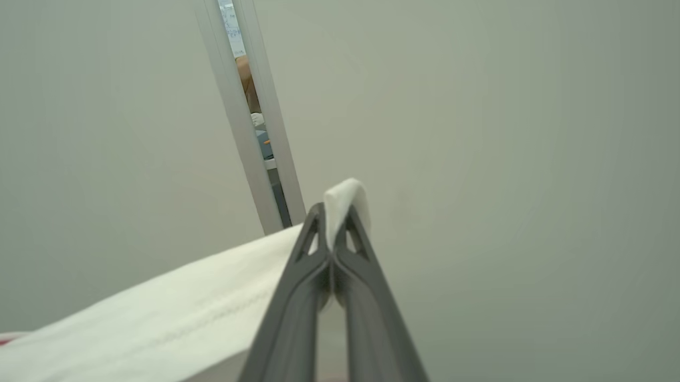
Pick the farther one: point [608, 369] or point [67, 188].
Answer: point [608, 369]
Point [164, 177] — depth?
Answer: 22.9 in
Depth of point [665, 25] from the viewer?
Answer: 21.7 in
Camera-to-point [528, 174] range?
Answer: 24.6 in
